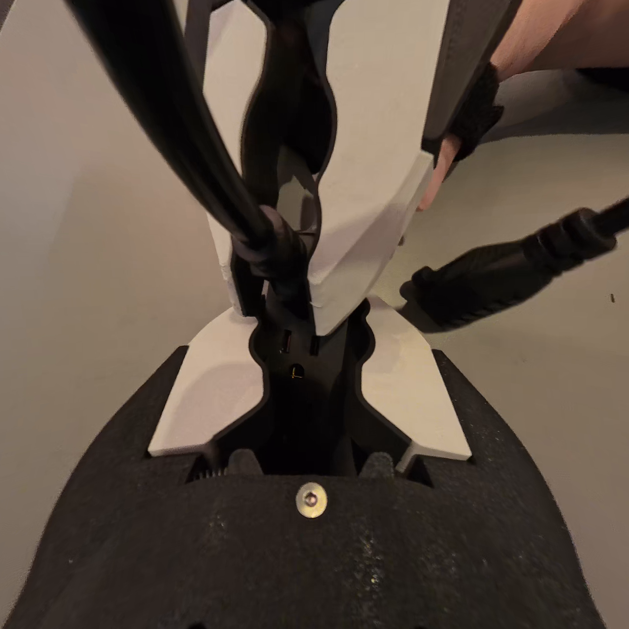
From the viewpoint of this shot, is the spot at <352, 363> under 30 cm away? Yes
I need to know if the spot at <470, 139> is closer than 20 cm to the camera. Yes
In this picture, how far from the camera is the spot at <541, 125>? 15.7 cm
